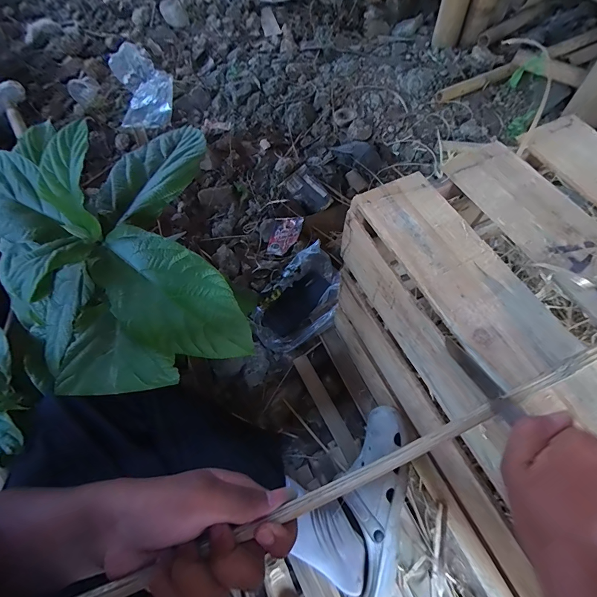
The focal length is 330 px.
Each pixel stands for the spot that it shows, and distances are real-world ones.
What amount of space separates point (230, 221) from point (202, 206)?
10.3 centimetres

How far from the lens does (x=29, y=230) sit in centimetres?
39.9

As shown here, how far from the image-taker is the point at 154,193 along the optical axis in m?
0.45

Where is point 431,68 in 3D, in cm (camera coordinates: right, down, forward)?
(40.8, -70.7, 102.6)

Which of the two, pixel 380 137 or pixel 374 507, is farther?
pixel 380 137

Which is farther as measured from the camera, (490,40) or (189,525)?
(490,40)

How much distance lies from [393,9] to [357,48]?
22.1 centimetres

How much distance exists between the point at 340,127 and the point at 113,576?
105.0 cm

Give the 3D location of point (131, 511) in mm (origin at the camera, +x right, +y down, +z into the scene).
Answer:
(-111, 142, 223)

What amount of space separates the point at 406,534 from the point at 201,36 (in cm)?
149.9

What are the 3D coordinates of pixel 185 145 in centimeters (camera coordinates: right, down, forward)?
(-16.8, -22.8, 49.8)

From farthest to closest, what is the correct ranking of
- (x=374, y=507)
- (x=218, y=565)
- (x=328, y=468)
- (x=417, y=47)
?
1. (x=417, y=47)
2. (x=328, y=468)
3. (x=374, y=507)
4. (x=218, y=565)

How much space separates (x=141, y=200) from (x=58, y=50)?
1.16 metres

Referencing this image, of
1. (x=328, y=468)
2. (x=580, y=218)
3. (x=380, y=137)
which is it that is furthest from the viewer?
(x=380, y=137)

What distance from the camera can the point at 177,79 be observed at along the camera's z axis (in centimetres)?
105.7

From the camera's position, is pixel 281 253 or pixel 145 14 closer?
pixel 281 253

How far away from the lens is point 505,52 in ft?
3.32

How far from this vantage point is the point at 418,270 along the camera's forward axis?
13.77 inches

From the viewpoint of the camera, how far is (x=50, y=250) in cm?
36.6

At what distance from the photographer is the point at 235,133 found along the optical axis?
0.98 metres

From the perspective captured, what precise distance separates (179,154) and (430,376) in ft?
1.47

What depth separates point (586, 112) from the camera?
88.1 cm

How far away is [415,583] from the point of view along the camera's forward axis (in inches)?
20.56
